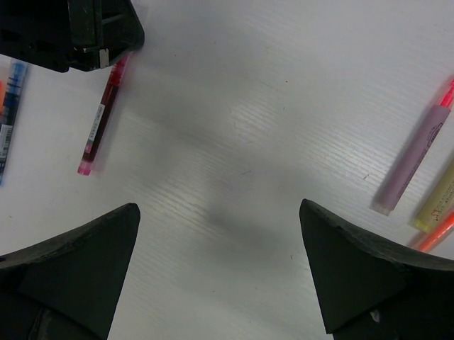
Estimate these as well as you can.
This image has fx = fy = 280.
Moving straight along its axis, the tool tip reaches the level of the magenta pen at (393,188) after 1.3 inches.
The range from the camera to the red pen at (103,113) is 8.7 inches.
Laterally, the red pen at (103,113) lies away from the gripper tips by 3.7 inches to the left.
